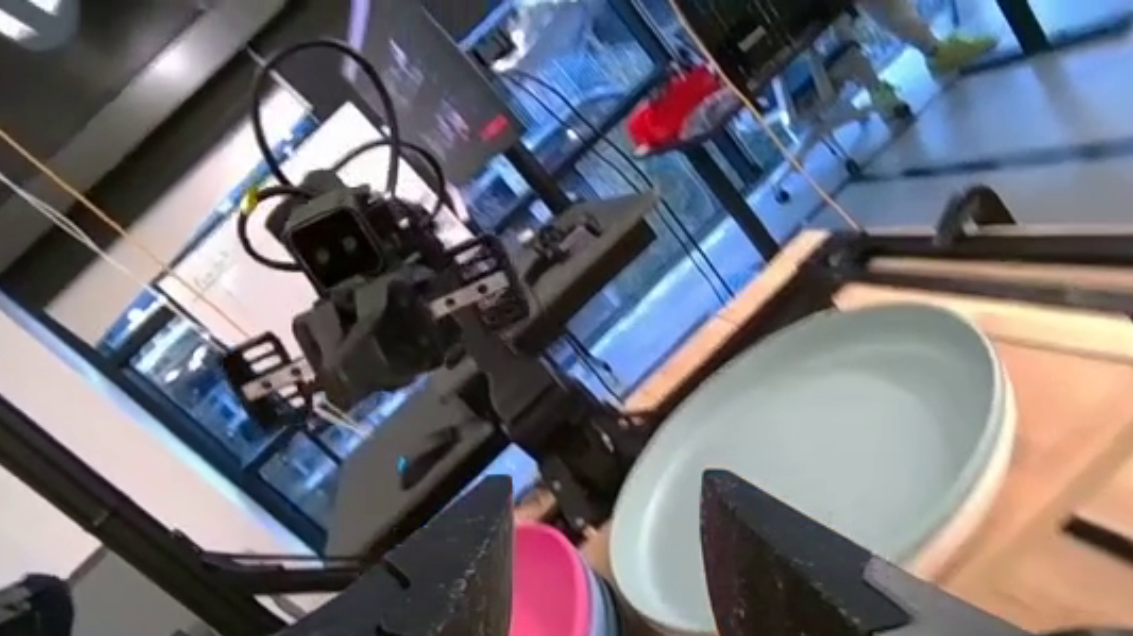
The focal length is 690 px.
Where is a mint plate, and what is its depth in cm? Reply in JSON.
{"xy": [827, 460], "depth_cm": 30.5}
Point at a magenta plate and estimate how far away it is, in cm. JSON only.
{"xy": [551, 600], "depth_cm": 32.3}
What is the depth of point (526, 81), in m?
3.483
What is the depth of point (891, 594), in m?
0.067
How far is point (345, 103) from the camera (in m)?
3.274
